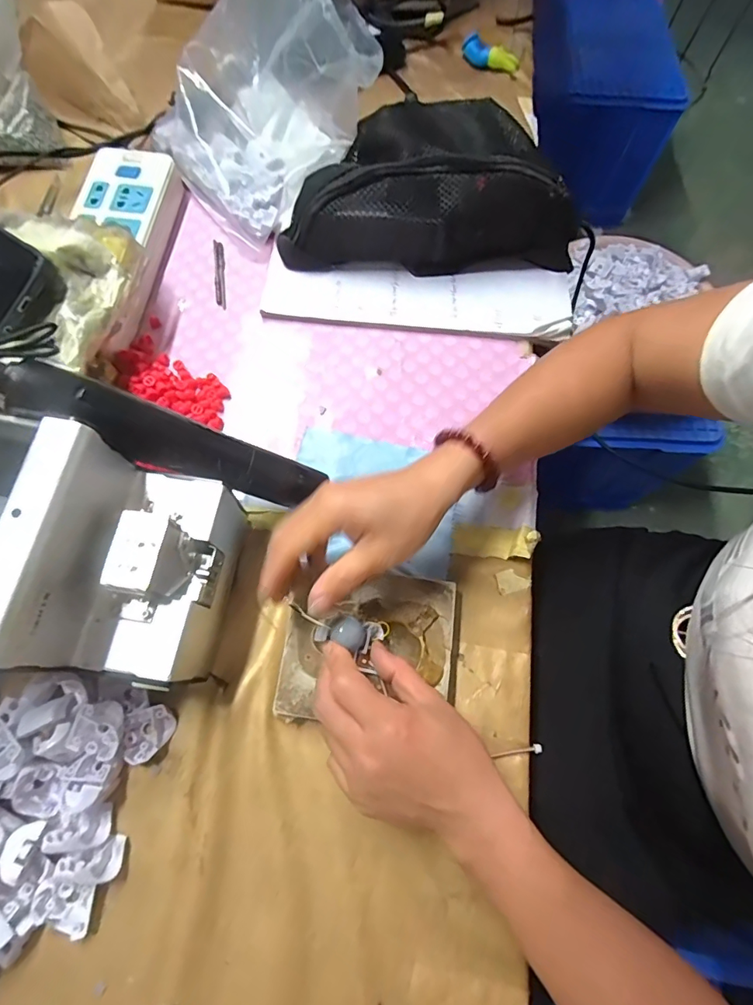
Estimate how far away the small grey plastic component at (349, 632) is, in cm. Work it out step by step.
Edges: (328, 637), (369, 637)
Actual size across the view ~ 2.6 cm
Size in the image = 369 - 328 = 41 px
Focal length ~ 470 px
Distance = focal length * actual size / size in the image = 470 * 2.6 / 41 = 29.8 cm
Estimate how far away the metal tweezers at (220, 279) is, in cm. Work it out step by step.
Edges: (218, 241), (220, 307)
Actual size across the view ~ 6.4 cm
Size in the image = sqrt((220 - 218)**2 + (307 - 241)**2) = 66 px
Distance = focal length * actual size / size in the image = 470 * 6.4 / 66 = 45.6 cm
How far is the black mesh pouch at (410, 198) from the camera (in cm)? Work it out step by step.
Edges: (279, 235), (579, 228)
Actual size across the view ~ 27.9 cm
Size in the image = sqrt((579 - 279)**2 + (235 - 228)**2) = 300 px
Distance = focal length * actual size / size in the image = 470 * 27.9 / 300 = 43.7 cm
